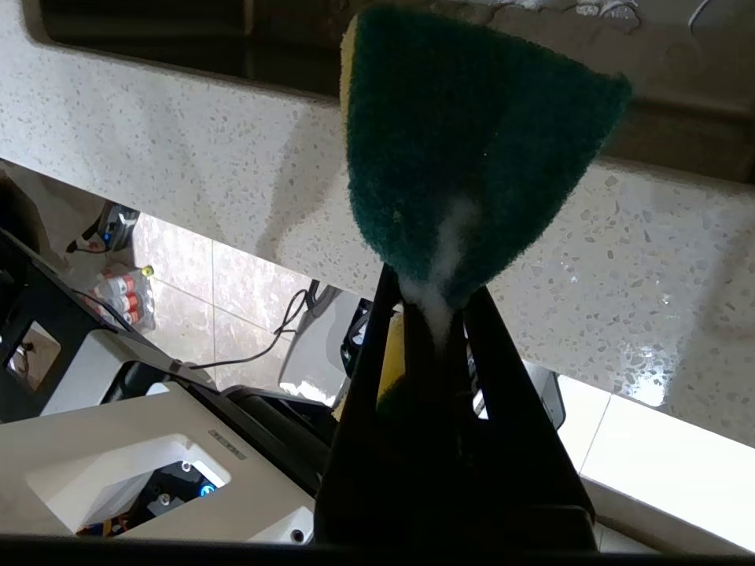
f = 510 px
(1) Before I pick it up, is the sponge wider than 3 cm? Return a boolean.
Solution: True
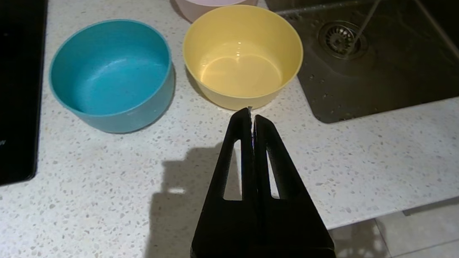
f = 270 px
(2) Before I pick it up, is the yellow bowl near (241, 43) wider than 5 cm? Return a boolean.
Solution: True
